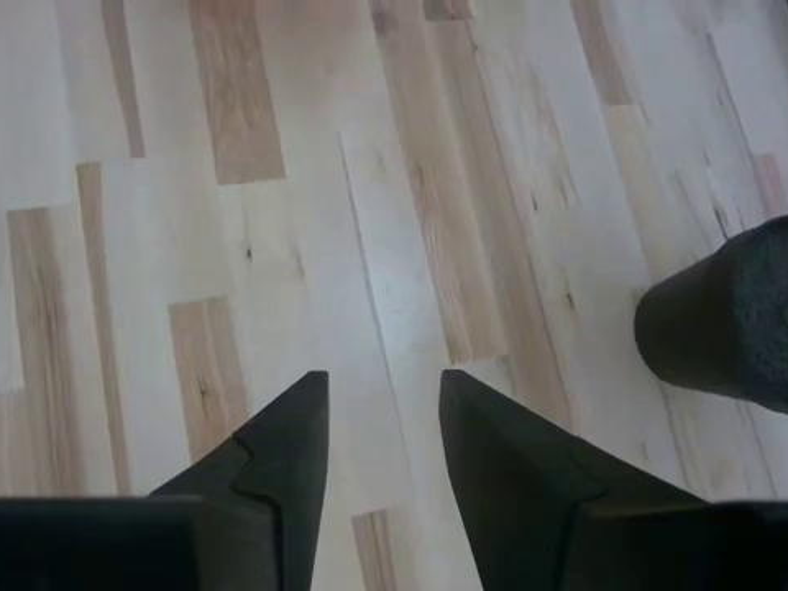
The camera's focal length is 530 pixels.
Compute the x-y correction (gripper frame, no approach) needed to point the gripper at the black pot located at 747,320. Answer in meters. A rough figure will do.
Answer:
right 0.23 meters and down 0.06 meters
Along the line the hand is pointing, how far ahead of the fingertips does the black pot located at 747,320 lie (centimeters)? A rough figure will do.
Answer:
about 19 centimeters
